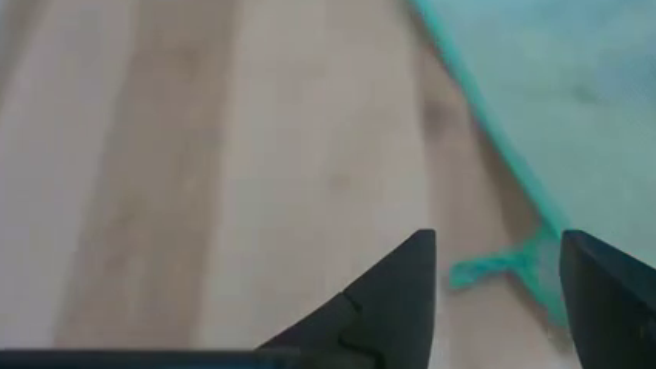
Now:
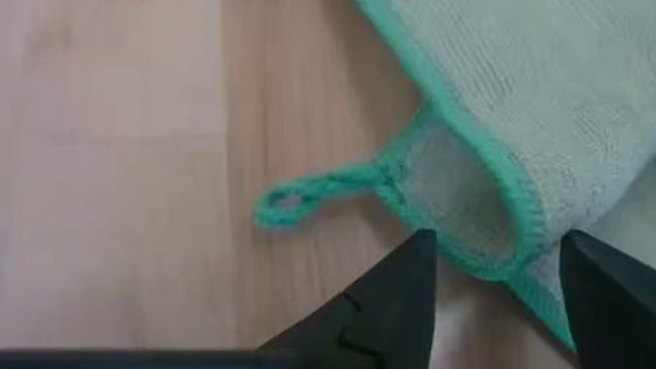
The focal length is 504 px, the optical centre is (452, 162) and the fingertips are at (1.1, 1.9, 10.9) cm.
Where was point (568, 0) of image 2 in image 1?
[641, 152]
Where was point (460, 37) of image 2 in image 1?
[567, 175]
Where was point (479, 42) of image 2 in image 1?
[579, 178]
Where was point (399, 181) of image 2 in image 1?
[529, 265]
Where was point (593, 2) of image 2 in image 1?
out of view
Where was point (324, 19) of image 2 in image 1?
[483, 165]
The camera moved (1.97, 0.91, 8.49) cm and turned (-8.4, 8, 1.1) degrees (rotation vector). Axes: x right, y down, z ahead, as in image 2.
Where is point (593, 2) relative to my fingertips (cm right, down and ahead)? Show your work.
Same point in image 1: out of view, so can't triangulate
Depth ≈ 14.3 cm
Right of the camera = (x - centre x) × depth / focal length = (593 - 452) × 14.3 / 504 = 4.0 cm
Down from the camera = (y - centre y) × depth / focal length = (2 - 162) × 14.3 / 504 = -4.5 cm
From the fingertips = (right, down, depth) - fingertips = (4.0, -4.5, 14.3) - (1.1, 1.9, 10.9) = (2.9, -6.4, 3.4) cm
If I closed now, would that point be between the fingertips? no
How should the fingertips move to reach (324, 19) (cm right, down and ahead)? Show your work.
Same point in image 1: (483, 165)
Lens distortion: small
Without the rotation = (483, 165) rotated by (8.4, -8, -1.1) degrees = (412, 91)
Shift in x = 412 - 324 = 88 px
Pixels from centre = 412 - 452 = -40 px
Depth = (focal length × move right - pixels from centre × move ahead) / shift = (504 × 1.97 - (-40) × 8.49) / 88 = (992.88 - (-339.6)) / 88 = 1332.48 / 88 = 15.1 cm
Right of the camera = (x - centre x) × depth / focal length = (324 - 452) × 15.1 / 504 = -3.8 cm
Down from the camera = (y - centre y) × depth / focal length = (19 - 162) × 15.1 / 504 = -4.3 cm
From the fingertips = (right, down, depth) - fingertips = (-3.8, -4.3, 15.1) - (1.1, 1.9, 10.9) = (-4.9, -6.2, 4.2) cm
If I closed now, would that point be between the fingertips? no
